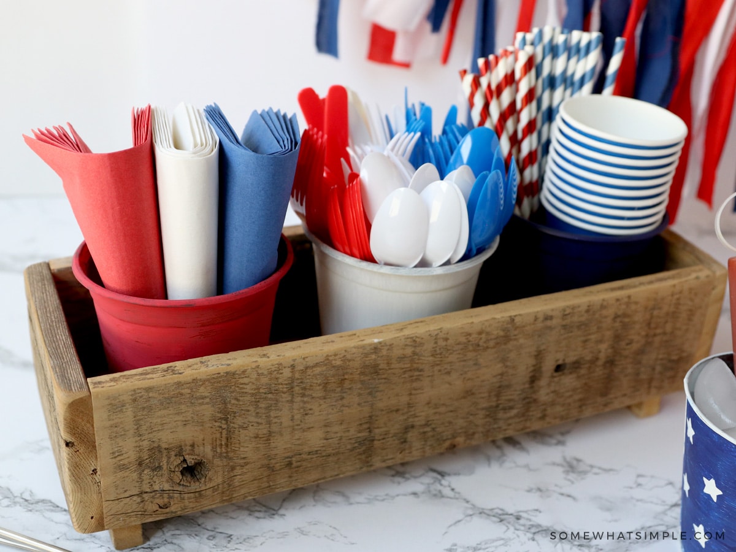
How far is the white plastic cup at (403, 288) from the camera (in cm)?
51.0
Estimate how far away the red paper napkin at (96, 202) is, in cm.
41.9
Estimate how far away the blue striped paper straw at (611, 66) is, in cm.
64.9
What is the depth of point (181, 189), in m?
0.437
